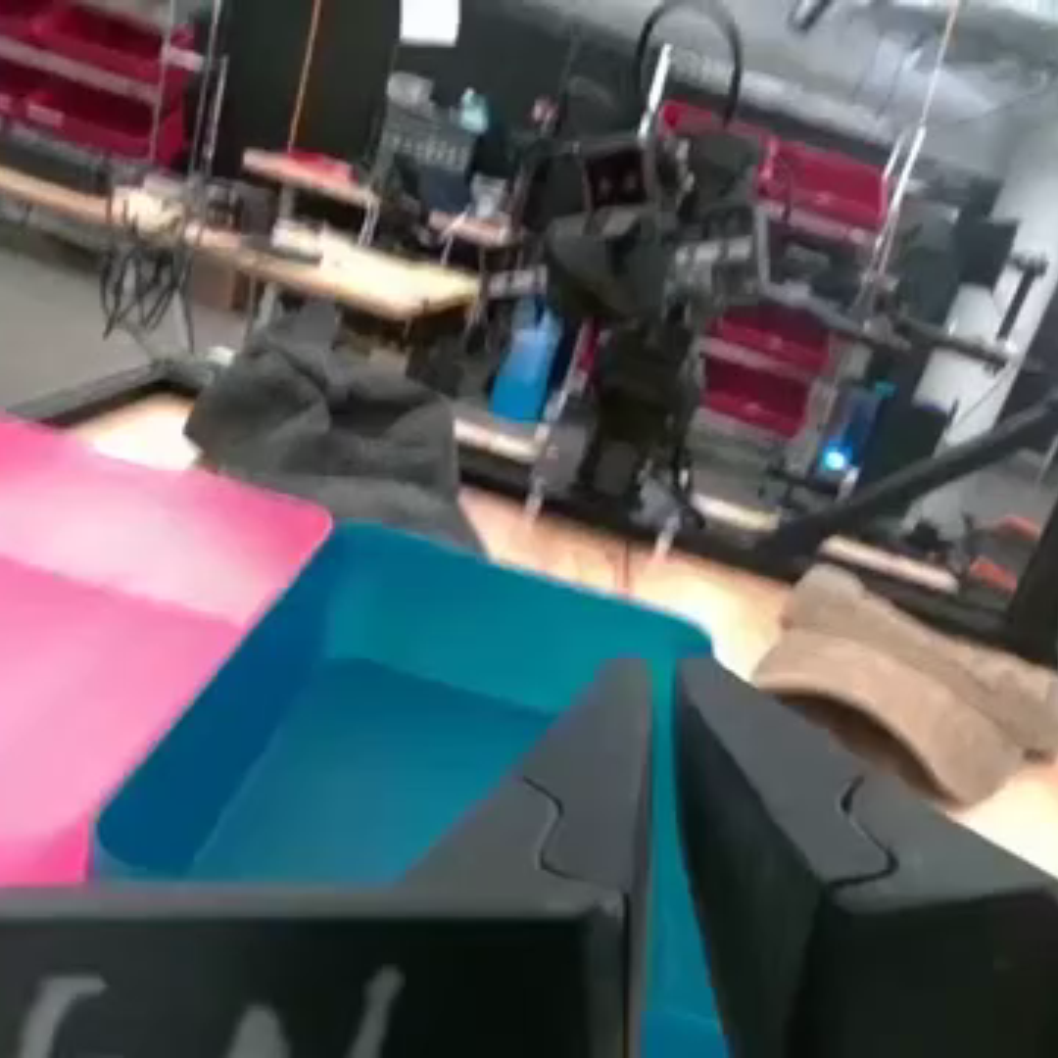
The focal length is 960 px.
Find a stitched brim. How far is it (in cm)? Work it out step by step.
Position in the image: (815, 662)
Endpoints: (780, 645), (1009, 778)
Size in pixels = √((1009 - 780)² + (778 - 645)²) = 265 px
Actual size ≈ 15.1 cm
Distance from the camera = focal length × actual size / size in pixels = 960 × 15.1 / 265 = 54.7 cm
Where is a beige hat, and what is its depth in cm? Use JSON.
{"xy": [959, 700], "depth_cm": 56.3}
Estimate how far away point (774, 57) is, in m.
4.725
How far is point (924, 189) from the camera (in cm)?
468.8
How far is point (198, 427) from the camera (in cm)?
67.1
